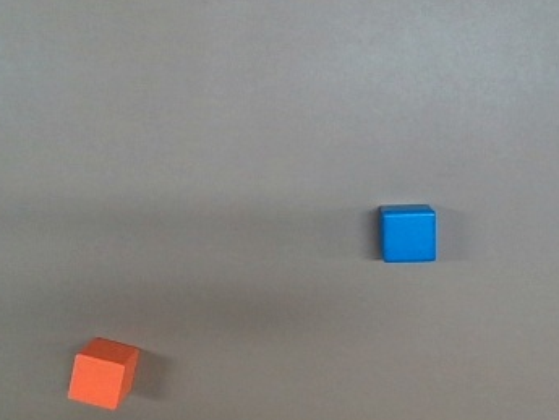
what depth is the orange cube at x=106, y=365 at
Around 618 mm.
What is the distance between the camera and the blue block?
Around 591 mm.
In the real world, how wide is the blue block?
Around 50 mm.
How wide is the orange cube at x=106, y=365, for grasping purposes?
Around 56 mm.
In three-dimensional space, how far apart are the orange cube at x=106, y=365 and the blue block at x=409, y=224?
Around 328 mm.
